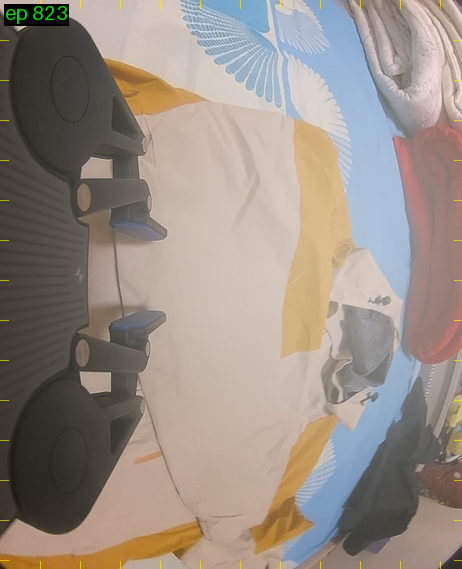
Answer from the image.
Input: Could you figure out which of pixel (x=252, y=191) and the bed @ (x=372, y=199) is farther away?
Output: The bed @ (x=372, y=199).
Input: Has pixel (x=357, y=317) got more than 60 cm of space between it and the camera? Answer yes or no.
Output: No.
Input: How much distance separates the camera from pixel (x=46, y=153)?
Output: 4.3 cm.
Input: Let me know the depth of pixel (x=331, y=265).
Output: 28.7 cm.
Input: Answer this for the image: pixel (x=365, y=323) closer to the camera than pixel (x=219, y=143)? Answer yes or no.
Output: No.
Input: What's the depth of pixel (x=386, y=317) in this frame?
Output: 37.9 cm.
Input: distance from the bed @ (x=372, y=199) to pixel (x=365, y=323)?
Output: 23.9 cm.
